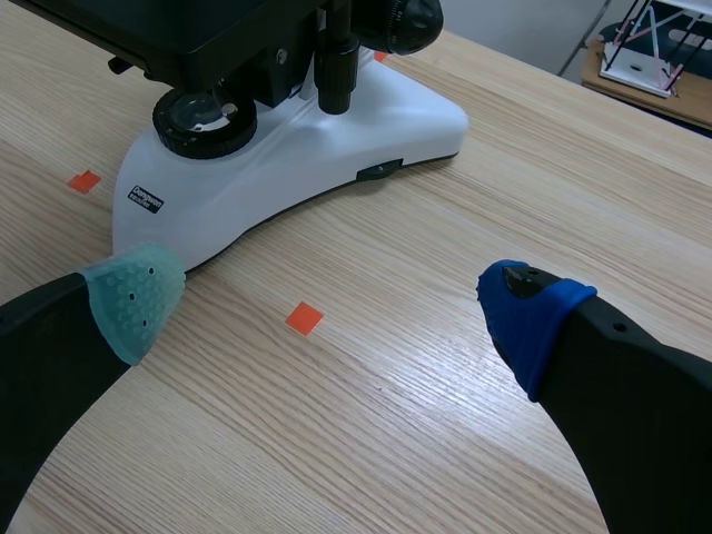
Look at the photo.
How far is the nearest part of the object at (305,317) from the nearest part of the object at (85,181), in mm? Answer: 195 mm
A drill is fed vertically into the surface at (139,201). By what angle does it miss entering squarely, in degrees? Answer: 23°
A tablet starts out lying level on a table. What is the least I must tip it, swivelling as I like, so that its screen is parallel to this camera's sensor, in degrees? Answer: 31°
